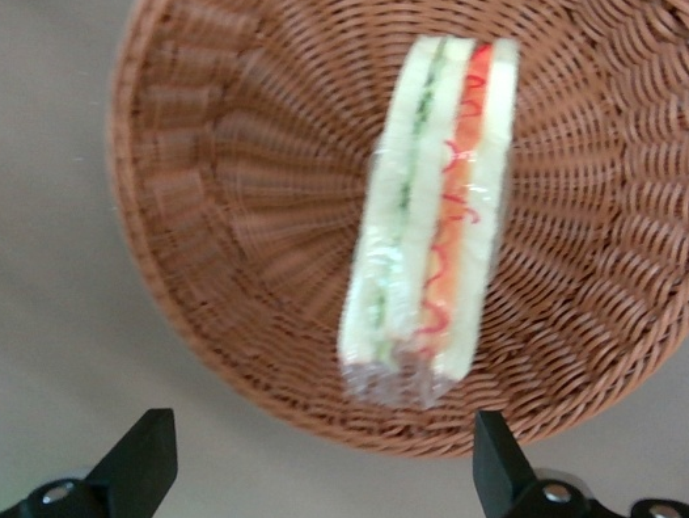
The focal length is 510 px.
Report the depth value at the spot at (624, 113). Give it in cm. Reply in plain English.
The camera sees the spot at (624, 113) at a depth of 24 cm.
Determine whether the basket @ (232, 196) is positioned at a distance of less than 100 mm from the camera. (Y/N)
N
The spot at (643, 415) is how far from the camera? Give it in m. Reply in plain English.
Looking through the camera, the spot at (643, 415) is about 0.30 m away.
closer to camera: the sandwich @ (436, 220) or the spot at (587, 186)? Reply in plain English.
When the sandwich @ (436, 220) and the spot at (587, 186) are compared by distance to the camera, the closer is the sandwich @ (436, 220).
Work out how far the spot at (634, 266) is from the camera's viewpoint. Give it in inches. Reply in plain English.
Looking through the camera, the spot at (634, 266) is about 10 in away.
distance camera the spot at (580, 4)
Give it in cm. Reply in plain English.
The camera is separated from the spot at (580, 4) by 22 cm.
